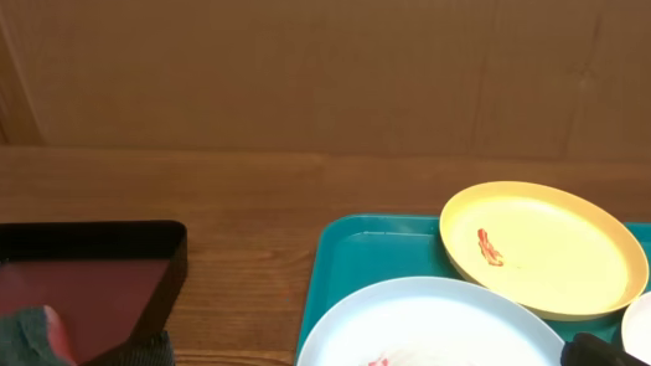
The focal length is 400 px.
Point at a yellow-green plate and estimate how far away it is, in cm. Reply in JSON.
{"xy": [537, 245], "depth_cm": 40.3}
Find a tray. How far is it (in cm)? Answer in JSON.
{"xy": [377, 248], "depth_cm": 40.6}
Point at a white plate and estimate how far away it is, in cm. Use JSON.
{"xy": [427, 350], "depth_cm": 29.5}
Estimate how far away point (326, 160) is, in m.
0.60
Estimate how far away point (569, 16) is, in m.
0.53
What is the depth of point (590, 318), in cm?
31.1
